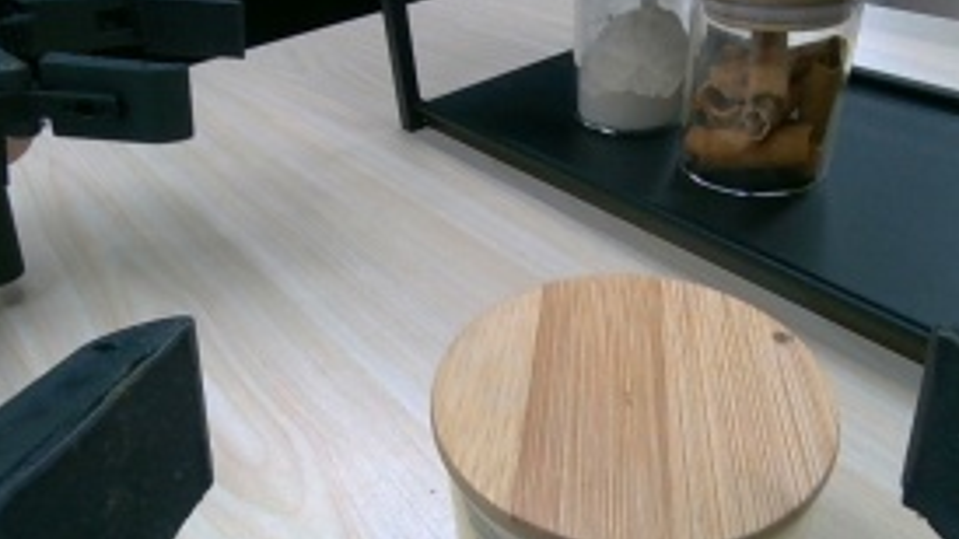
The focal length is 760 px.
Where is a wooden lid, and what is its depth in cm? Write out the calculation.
Pixel: (635, 414)
Edges: (435, 421), (834, 421)
Size in pixels = 834 - 435 = 399 px
Physical size ≈ 6.8 cm
Depth = focal length · physical size / size in pixels = 760 · 6.8 / 399 = 13.0 cm
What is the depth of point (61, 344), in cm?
32.5
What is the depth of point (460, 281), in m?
0.340
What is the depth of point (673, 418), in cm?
13.1
